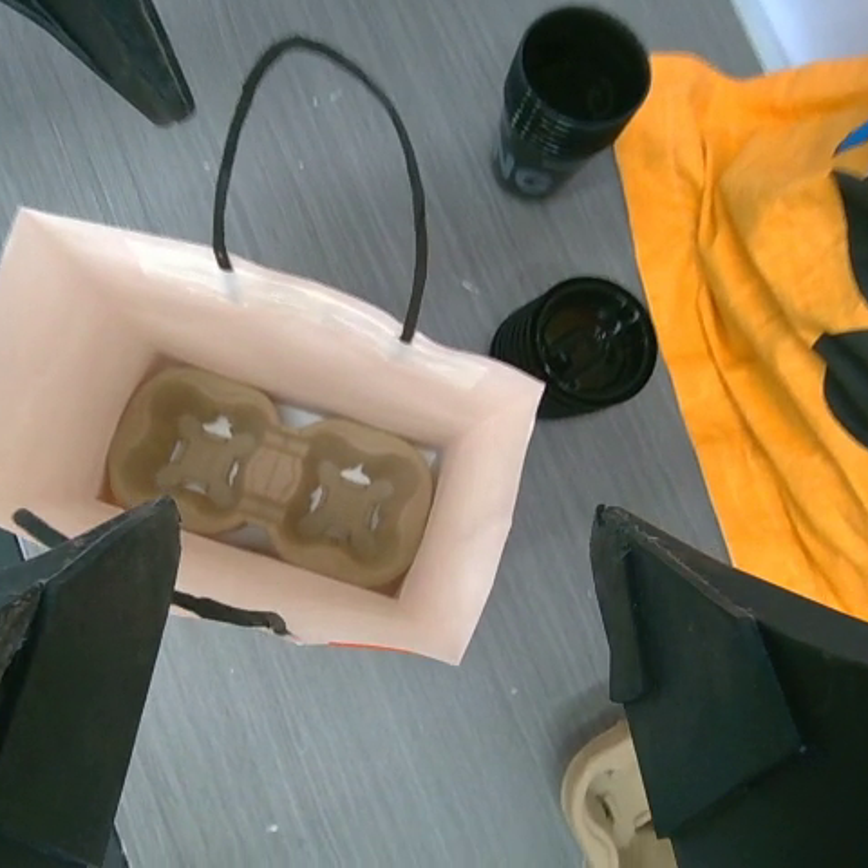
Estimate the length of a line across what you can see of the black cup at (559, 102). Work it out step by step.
Actual span ~ 8.2 cm
Endpoints: (507, 77), (619, 132)
Apparent span = sqrt((619 - 507)**2 + (132 - 77)**2) = 125 px
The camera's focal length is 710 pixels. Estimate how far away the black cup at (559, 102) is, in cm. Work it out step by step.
Depth = focal length * actual span / apparent span = 710 * 8.2 / 125 = 46.6 cm
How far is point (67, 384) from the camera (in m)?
0.345
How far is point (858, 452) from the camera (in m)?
0.471
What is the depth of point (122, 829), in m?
0.477
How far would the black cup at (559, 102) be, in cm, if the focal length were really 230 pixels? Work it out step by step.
Depth = focal length * actual span / apparent span = 230 * 8.2 / 125 = 15.1 cm
